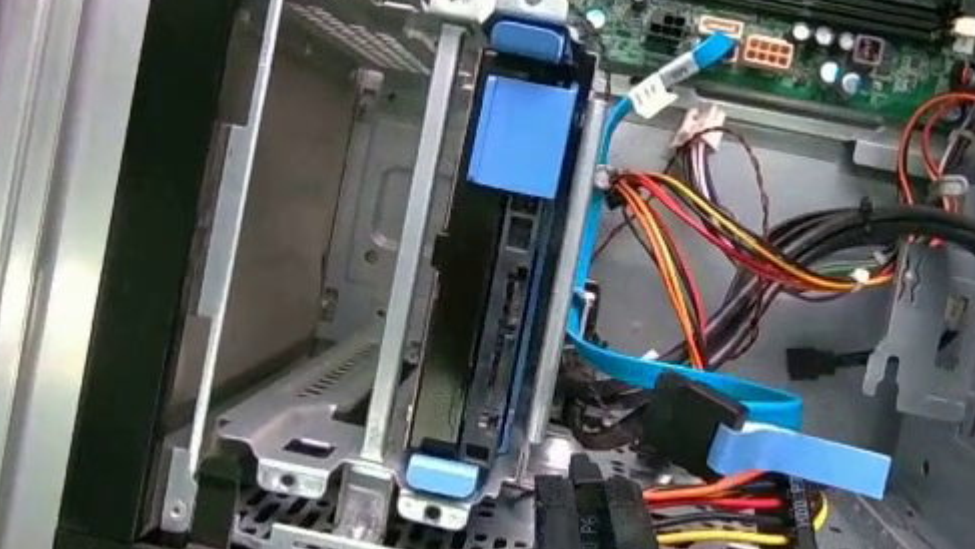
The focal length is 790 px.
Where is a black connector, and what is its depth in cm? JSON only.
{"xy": [687, 411], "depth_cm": 13.5}
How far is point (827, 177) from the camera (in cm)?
33.4
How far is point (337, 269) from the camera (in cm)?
34.4
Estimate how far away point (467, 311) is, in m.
0.192
